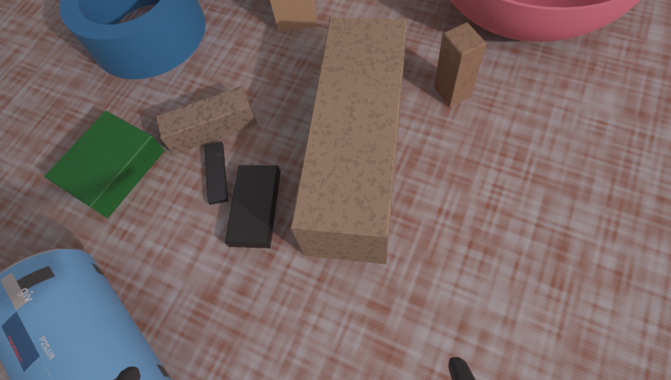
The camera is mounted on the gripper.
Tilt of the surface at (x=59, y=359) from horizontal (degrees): 10 deg
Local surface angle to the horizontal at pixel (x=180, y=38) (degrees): 90 deg
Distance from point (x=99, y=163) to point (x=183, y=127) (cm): 7 centimetres
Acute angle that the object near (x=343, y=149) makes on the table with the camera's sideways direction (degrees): 82 deg
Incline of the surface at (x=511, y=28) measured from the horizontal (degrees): 72 deg
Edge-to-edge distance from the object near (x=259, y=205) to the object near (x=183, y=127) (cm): 4 centimetres
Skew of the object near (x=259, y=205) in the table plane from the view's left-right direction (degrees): 86 deg
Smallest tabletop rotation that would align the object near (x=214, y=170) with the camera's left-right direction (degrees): 80 deg
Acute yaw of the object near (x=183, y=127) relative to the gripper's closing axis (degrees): 19 deg
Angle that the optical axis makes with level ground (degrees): 64 deg
